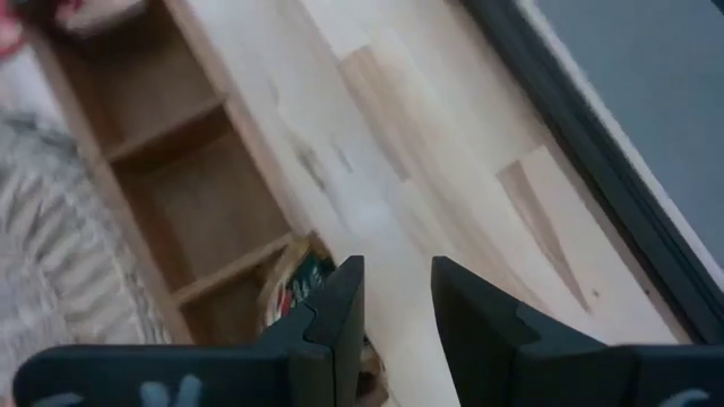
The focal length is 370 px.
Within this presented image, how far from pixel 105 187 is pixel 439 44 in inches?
8.11

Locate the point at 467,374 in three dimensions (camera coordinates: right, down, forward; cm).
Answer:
(2.2, 3.6, 7.9)

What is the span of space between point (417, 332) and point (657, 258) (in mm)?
154

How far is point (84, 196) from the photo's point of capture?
8.21 inches

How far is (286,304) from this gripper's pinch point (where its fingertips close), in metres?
0.076

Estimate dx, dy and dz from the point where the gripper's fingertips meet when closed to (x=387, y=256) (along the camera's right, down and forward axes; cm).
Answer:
(0.4, 1.2, 11.2)

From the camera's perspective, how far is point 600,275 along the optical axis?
0.228m

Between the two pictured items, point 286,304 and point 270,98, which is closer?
point 286,304

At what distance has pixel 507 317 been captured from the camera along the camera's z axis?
0.223 feet

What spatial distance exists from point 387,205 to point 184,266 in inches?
4.69

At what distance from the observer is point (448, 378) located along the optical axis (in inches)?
8.49

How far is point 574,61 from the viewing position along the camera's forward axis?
228 mm

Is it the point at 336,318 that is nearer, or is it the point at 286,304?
the point at 336,318

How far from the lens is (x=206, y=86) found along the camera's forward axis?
0.723 ft

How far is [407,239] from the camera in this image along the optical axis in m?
0.224

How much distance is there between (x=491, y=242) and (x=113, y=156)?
0.685 ft

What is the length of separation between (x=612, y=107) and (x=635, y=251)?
9.1 cm

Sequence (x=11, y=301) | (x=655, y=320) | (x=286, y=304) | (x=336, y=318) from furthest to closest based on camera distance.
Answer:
(x=655, y=320), (x=11, y=301), (x=286, y=304), (x=336, y=318)

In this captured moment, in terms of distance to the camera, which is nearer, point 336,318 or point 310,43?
point 336,318

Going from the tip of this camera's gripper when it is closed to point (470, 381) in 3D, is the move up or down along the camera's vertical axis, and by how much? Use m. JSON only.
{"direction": "down", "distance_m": 0.019}

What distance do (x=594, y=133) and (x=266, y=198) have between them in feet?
0.664

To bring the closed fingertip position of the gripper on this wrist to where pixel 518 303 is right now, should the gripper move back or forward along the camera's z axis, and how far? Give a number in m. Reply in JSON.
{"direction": "back", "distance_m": 0.035}

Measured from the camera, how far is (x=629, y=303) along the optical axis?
22.7cm

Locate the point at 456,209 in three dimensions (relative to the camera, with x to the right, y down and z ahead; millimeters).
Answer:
(57, 2, 228)

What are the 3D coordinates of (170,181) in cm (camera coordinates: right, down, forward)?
(-11.1, -1.4, 21.0)

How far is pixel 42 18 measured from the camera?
171 millimetres

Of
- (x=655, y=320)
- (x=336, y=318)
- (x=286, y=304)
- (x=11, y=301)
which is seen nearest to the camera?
(x=336, y=318)
